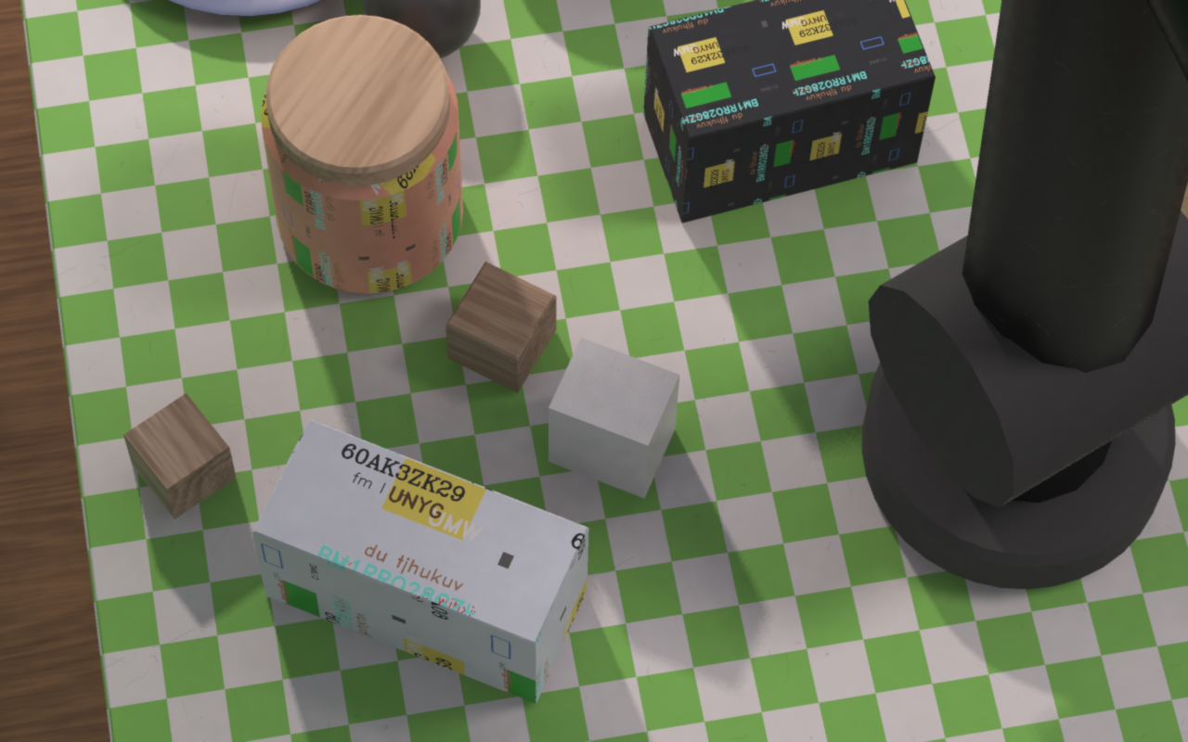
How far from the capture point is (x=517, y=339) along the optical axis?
57.46 inches

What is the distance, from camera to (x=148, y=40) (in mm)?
1568

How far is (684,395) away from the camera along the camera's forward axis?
58.65 inches

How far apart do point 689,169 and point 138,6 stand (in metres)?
0.297

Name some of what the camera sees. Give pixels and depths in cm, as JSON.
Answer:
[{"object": "box", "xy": [422, 560], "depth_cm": 137.1}]

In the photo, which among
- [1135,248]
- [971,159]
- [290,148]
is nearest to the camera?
[1135,248]

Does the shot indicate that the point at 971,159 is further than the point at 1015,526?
Yes

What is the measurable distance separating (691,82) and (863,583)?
242mm

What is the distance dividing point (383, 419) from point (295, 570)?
11.2cm

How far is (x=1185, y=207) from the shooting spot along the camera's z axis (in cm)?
152.3

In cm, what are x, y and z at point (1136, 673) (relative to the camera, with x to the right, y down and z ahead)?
(24.3, 13.6, 143.4)

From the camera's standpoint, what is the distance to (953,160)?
154.5cm

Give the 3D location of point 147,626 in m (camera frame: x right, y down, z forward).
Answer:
(-0.200, 0.115, 1.437)

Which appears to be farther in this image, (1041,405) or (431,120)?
(431,120)

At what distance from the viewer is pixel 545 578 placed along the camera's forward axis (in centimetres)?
136.8

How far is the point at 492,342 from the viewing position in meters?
1.458

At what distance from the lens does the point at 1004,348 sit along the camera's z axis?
1306mm

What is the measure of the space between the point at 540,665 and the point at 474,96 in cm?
31.1
